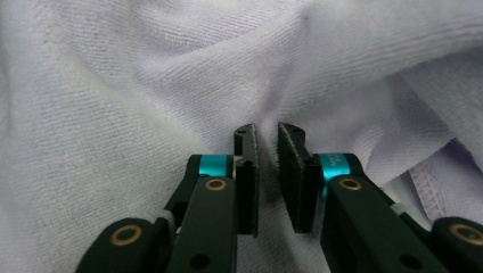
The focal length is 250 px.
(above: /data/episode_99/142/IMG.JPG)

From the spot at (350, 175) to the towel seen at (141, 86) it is 10.2 cm.
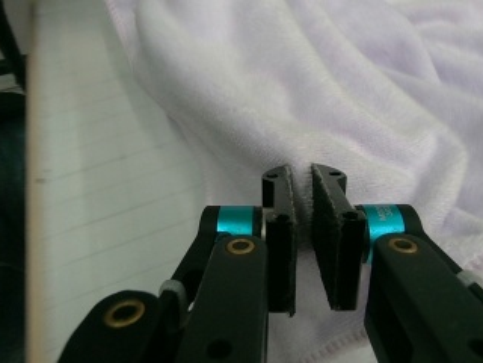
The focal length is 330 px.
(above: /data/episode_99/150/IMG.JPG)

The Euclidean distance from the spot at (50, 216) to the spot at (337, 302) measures 17.1 cm.
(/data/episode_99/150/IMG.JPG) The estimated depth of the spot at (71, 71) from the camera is 26.4 cm.
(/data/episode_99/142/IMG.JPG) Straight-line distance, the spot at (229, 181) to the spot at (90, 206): 5.9 cm.
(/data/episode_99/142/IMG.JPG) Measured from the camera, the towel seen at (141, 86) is 12.2 cm away.
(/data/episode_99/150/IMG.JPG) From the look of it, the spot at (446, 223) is 15.0 cm from the camera.
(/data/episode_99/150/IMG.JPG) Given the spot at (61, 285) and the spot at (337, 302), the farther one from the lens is the spot at (61, 285).
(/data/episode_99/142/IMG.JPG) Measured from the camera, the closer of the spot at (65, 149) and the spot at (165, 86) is the spot at (65, 149).
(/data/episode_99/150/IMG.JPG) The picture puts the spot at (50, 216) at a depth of 19.1 cm.
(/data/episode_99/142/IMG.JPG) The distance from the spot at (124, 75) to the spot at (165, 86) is 2.0 cm.
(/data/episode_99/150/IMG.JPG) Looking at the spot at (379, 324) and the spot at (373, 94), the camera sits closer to the spot at (379, 324).
